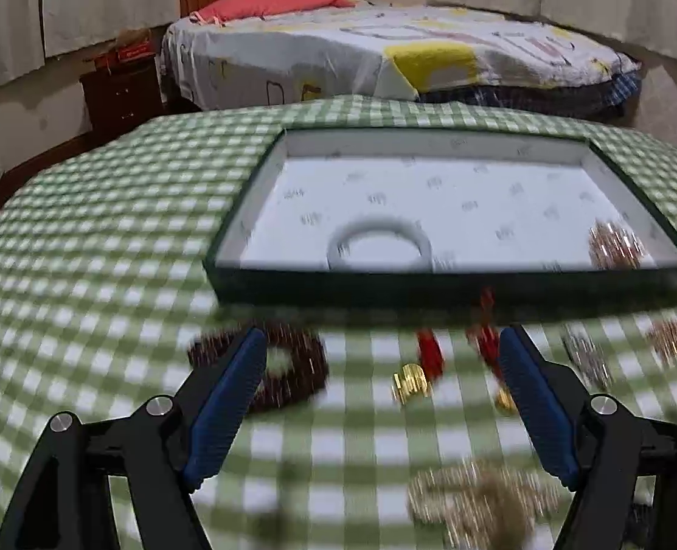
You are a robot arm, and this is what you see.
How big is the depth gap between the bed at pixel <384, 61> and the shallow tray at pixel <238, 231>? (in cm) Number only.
27.5
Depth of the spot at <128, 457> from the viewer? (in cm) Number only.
6.1
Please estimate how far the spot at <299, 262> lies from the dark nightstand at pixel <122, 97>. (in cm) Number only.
207.8
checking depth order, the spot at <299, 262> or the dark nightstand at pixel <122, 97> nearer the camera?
spot at <299, 262>
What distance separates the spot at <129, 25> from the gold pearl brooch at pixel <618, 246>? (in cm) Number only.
252.7
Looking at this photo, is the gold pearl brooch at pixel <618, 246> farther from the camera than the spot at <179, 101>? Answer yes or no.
no
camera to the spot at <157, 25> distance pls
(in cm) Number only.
172.2
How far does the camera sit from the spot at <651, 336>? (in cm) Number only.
17.7
